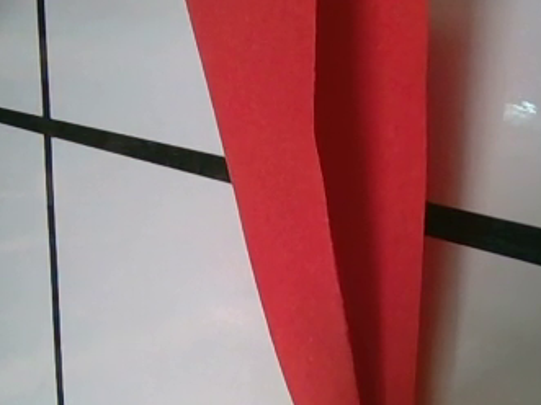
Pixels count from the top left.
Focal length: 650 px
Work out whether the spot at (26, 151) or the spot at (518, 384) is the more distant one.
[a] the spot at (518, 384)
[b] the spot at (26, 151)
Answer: [b] the spot at (26, 151)
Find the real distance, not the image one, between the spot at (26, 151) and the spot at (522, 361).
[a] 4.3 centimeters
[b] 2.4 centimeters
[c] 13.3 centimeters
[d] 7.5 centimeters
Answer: [c] 13.3 centimeters
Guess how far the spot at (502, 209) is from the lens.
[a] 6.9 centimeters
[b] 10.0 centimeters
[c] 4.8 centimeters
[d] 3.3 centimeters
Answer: [a] 6.9 centimeters
